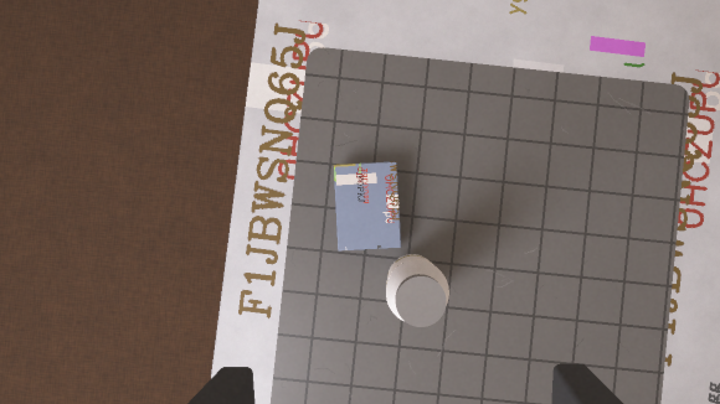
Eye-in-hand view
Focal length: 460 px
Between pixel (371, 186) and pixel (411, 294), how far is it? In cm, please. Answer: roughly 12.8 centimeters
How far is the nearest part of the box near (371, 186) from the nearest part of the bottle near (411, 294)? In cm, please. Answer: roughly 0.8 centimeters
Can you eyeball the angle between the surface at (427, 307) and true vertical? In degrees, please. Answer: roughly 90°
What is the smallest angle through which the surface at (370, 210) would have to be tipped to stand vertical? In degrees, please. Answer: roughly 90°
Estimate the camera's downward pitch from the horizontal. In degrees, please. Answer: roughly 85°
